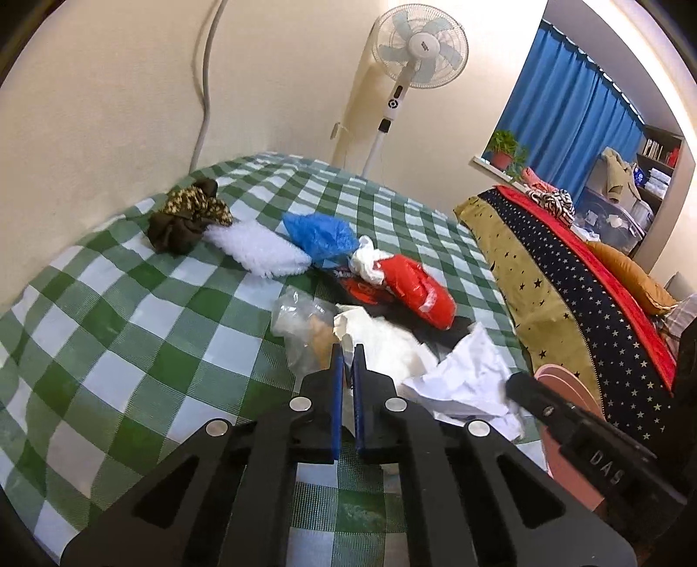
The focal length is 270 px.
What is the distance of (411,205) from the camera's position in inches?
19.72

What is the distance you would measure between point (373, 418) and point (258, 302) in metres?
0.145

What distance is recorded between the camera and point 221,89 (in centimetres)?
26.4

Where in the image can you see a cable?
(205, 87)

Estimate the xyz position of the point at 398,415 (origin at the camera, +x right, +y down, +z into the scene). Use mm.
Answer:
(15, 39, 73)

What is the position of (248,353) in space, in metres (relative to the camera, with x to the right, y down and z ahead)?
(-0.065, 0.044, 0.162)

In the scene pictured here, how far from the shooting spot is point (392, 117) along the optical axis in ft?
3.552

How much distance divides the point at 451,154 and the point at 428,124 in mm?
217

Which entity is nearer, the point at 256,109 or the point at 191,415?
the point at 191,415

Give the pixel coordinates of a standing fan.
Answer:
[418, 48]

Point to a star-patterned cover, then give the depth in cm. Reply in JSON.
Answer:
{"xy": [566, 279], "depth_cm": 44.7}

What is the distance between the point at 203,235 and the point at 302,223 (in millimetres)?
97

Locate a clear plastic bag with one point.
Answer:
(301, 319)

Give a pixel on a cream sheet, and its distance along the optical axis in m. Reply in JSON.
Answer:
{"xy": [392, 345], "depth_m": 0.153}

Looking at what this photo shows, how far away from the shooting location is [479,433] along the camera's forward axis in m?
0.063

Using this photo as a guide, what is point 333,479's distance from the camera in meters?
0.119

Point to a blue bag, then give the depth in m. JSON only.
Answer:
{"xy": [320, 233], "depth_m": 0.247}

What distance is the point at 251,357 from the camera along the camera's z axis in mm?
160

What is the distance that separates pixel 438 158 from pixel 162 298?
5.063ft

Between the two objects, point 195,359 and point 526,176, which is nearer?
point 195,359

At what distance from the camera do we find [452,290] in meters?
0.308

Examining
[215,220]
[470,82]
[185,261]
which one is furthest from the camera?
[470,82]

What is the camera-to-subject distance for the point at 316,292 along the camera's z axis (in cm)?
22.9
